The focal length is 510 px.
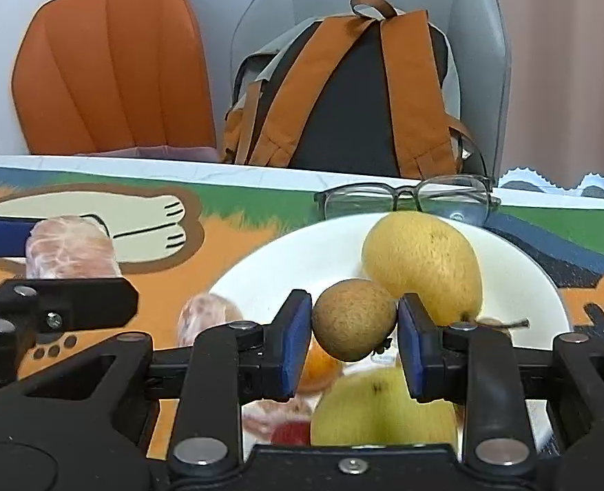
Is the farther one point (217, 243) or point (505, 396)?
point (217, 243)

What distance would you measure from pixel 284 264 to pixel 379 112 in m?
0.376

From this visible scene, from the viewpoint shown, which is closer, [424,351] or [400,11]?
[424,351]

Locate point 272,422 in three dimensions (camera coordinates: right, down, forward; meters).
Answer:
(-0.016, 0.086, 0.240)

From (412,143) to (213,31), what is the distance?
0.659 metres

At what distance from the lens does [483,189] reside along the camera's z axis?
376 mm

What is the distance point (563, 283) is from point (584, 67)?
1.191m

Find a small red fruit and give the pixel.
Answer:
[290,433]

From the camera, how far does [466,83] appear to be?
2.066 ft

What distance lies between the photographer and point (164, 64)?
1.017 m

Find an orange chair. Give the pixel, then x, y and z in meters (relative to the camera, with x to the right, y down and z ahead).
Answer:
(111,56), at (-0.441, -0.413, 1.053)

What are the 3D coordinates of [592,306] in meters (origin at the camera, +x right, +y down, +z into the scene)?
(0.179, 0.043, 0.283)

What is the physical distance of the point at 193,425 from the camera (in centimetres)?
6.8

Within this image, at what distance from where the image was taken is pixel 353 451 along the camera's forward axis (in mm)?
63

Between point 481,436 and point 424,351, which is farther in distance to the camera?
point 424,351

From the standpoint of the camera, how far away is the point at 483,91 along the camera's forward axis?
24.40 inches

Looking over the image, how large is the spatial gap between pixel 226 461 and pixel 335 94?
650 millimetres

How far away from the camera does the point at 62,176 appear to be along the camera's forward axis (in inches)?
22.54

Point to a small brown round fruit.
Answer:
(354, 328)

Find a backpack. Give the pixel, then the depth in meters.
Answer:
[352,97], 0.656 meters

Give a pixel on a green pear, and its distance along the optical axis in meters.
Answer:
(383, 407), 0.189 meters

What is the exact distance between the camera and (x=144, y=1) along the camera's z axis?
3.237 ft

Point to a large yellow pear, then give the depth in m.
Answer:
(421, 266), 0.263 m
